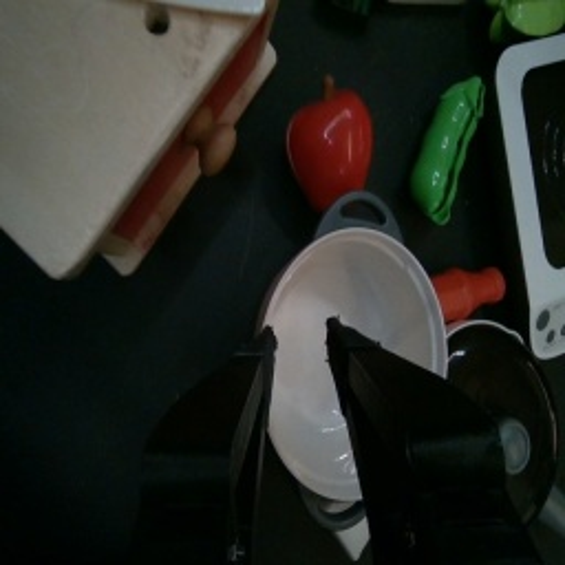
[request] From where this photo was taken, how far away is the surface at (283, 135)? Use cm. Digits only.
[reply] 24.8
